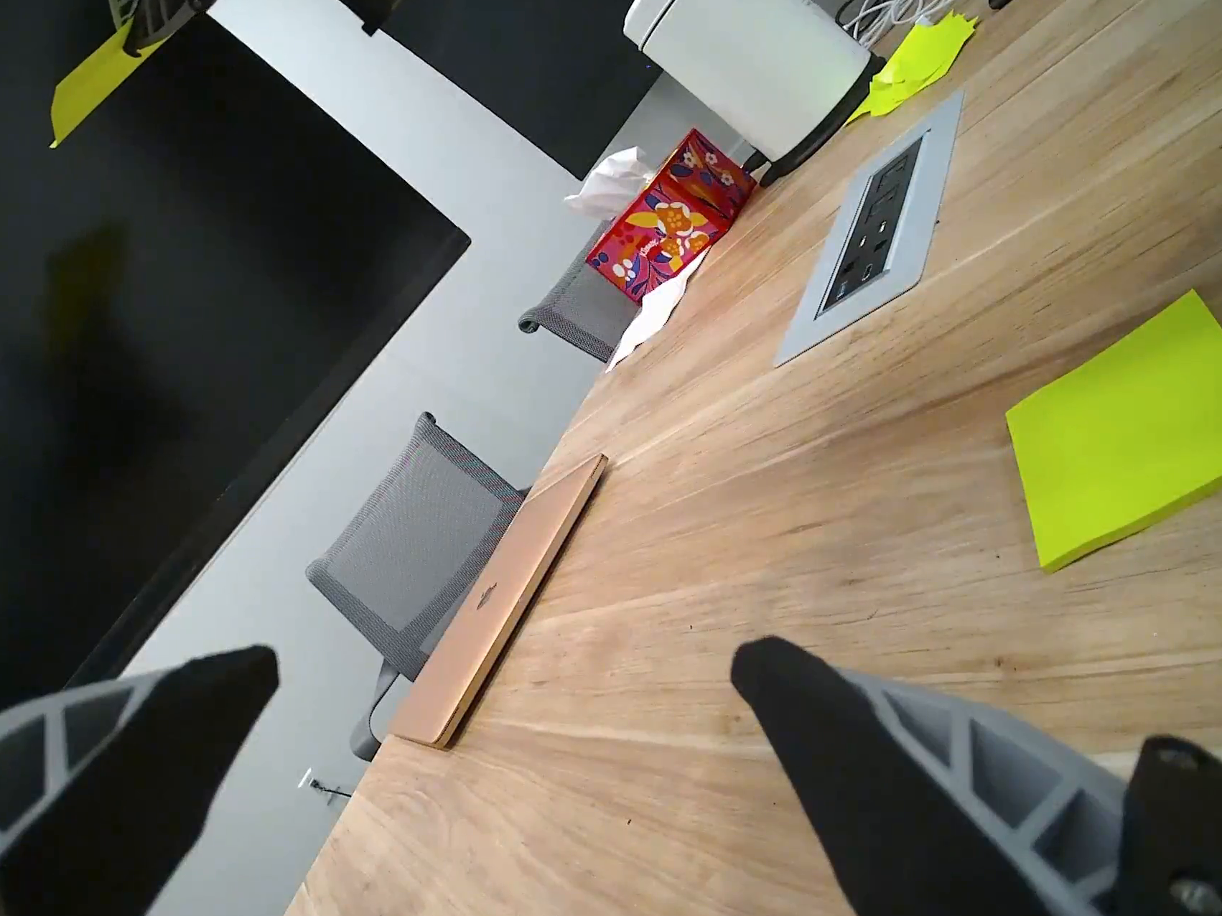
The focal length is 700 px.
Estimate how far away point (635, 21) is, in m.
0.759
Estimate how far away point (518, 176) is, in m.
2.612
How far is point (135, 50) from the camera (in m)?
0.264
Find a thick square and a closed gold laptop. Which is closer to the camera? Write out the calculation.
Thick square: pixel (1141, 427), depth ~ 18.0 cm
Closed gold laptop: pixel (505, 611), depth ~ 59.4 cm
Compare the depths: 18.0 < 59.4
Answer: thick square
